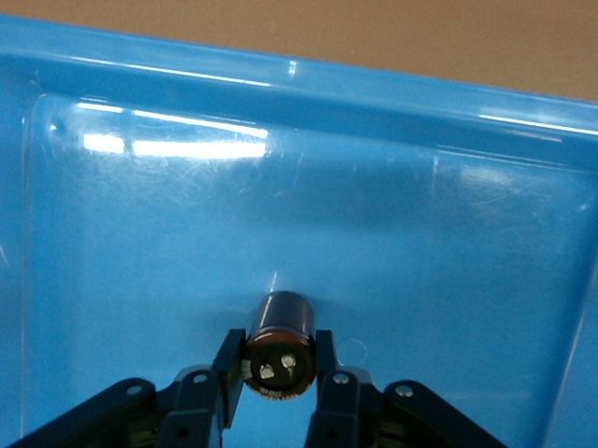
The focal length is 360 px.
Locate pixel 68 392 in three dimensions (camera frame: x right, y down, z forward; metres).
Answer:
(-0.127, 0.089, 0.195)

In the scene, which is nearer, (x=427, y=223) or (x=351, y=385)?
(x=351, y=385)

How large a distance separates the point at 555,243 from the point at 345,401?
14.3cm

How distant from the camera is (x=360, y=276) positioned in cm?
18.3

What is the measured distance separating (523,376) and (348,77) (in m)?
0.178

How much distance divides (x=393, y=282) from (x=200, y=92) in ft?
0.417

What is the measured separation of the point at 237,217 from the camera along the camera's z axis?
0.586 feet

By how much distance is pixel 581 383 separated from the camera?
0.186 meters

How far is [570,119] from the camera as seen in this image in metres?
0.140

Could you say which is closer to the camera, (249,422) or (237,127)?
(237,127)

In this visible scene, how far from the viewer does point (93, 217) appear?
7.04 inches

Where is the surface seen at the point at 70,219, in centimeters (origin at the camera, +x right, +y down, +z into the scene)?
(-11.5, -0.4, 17.9)

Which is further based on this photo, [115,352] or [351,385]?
[115,352]

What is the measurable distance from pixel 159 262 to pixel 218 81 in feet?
0.309

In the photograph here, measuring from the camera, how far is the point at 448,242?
180mm

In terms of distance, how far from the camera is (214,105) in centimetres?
16.2

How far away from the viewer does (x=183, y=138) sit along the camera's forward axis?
17.2 centimetres

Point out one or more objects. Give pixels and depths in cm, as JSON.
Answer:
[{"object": "capacitor", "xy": [277, 345], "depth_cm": 13.9}]
